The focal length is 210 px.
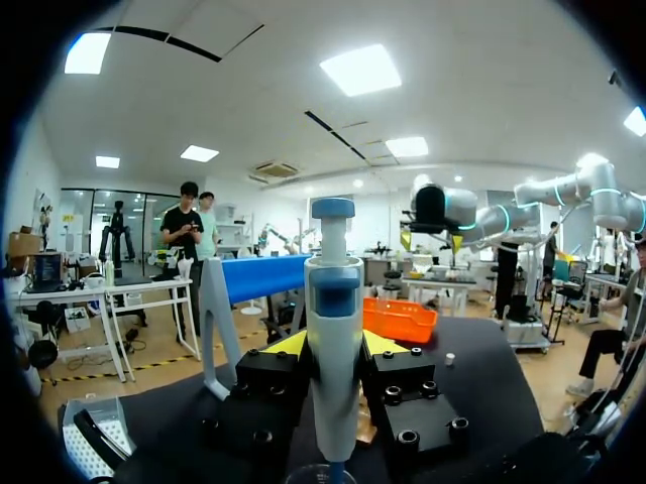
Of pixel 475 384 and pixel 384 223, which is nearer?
pixel 475 384

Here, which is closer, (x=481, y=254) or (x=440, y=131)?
(x=440, y=131)

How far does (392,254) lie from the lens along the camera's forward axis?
489.7 cm

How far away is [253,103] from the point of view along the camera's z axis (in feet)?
6.217

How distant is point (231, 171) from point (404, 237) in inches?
185.65

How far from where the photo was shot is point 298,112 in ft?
7.172

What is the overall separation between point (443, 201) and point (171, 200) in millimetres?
6160

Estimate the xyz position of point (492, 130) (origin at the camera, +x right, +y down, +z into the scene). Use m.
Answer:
(2.151, -1.659, 1.949)

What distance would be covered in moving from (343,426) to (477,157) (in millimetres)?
4183

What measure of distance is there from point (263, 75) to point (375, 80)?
3.492ft

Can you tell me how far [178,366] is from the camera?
4.217 feet

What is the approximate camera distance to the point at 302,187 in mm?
5101

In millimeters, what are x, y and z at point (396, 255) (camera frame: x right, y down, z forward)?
(1377, 67, 4572)

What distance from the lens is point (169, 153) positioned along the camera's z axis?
2.669 meters

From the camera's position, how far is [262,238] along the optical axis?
3.029 metres

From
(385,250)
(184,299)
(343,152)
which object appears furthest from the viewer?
(385,250)

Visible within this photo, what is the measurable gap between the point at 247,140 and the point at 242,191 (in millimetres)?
2299

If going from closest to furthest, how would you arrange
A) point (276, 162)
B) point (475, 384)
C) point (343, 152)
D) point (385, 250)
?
point (475, 384) < point (343, 152) < point (276, 162) < point (385, 250)

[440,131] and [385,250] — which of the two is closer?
[440,131]

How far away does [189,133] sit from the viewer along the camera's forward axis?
7.367 feet

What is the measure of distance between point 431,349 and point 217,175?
17.036 feet

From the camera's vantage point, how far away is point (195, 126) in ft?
6.924

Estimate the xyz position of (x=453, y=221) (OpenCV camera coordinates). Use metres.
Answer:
(0.261, -0.068, 0.410)
